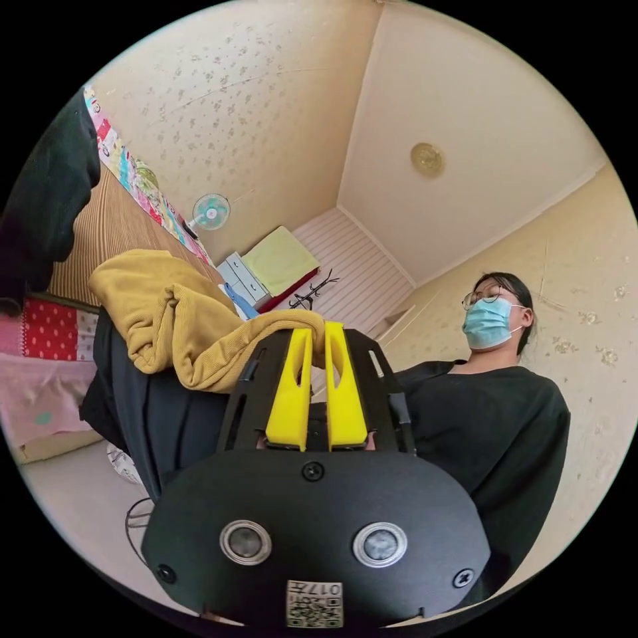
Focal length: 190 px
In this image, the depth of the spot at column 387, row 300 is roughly 386.4 cm.
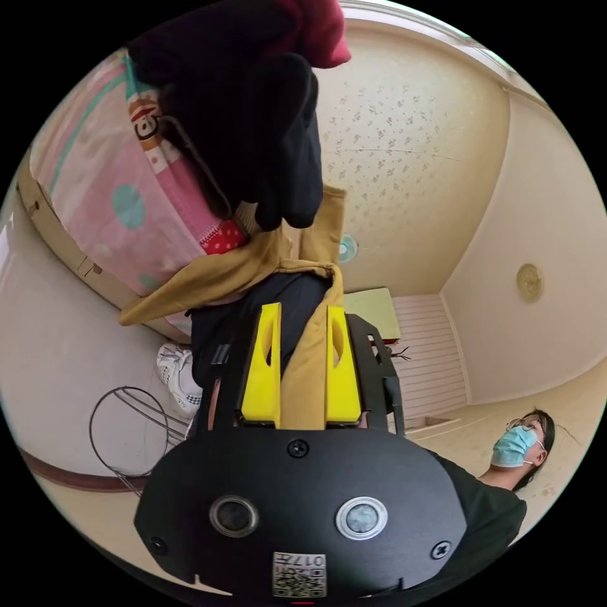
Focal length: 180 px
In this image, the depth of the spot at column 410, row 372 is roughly 318.6 cm.
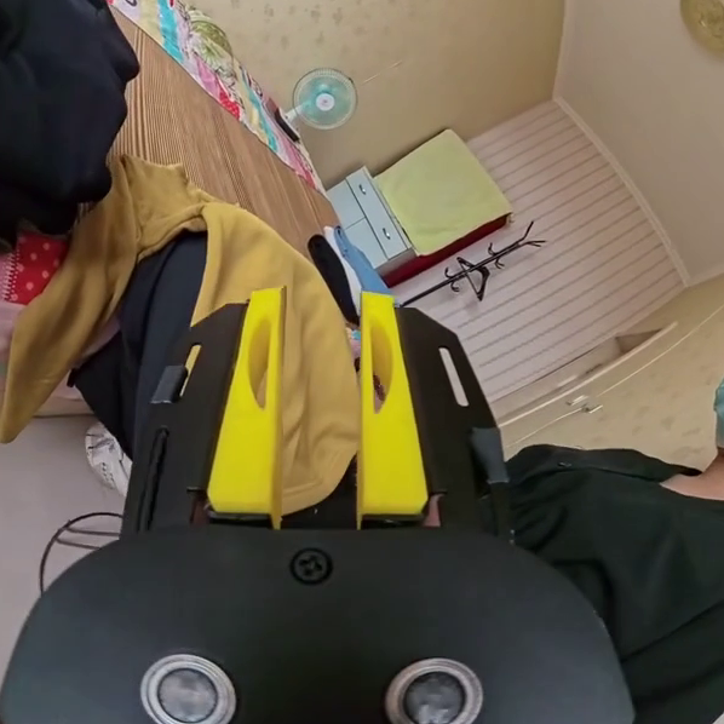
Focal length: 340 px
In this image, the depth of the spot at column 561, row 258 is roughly 320.5 cm.
